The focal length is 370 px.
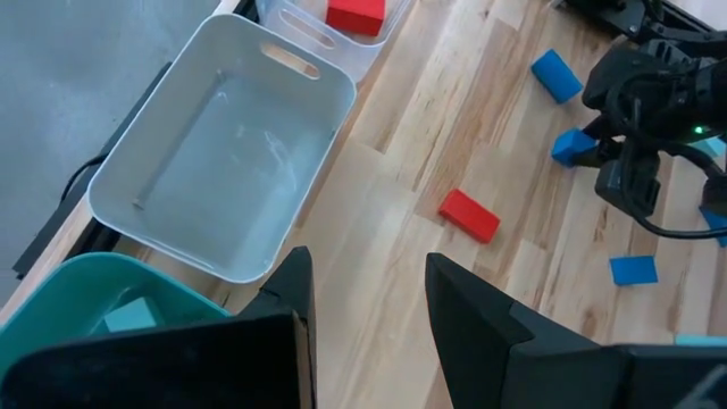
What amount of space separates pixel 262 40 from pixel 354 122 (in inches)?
4.75

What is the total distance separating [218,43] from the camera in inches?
12.63

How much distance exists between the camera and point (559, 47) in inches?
18.99

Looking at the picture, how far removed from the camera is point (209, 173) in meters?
0.345

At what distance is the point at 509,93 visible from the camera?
44.8 centimetres

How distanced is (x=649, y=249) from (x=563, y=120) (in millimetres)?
188

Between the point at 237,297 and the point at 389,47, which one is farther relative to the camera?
the point at 389,47

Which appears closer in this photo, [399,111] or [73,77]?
[399,111]

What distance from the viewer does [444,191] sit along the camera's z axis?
0.399 meters

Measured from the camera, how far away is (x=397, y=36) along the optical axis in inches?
16.87

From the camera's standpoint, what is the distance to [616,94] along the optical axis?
0.331 m

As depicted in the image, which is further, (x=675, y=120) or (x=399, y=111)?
(x=399, y=111)

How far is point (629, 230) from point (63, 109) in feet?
4.962

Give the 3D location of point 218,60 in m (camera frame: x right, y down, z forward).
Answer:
(-0.137, -0.137, 0.340)

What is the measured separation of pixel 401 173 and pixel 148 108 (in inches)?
9.31

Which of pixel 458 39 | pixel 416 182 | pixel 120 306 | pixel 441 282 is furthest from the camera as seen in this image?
pixel 458 39

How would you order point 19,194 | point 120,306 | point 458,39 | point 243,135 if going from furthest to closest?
point 19,194
point 458,39
point 243,135
point 120,306

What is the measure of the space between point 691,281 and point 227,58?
0.588 metres

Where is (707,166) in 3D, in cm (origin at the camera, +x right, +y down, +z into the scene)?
(31.5, -3.8, 33.6)

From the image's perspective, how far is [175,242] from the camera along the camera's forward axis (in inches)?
12.83

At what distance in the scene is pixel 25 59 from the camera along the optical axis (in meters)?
1.164

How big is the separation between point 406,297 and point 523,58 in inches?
13.22

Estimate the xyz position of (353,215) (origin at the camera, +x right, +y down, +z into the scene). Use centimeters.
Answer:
(-1.2, 0.8, 37.0)
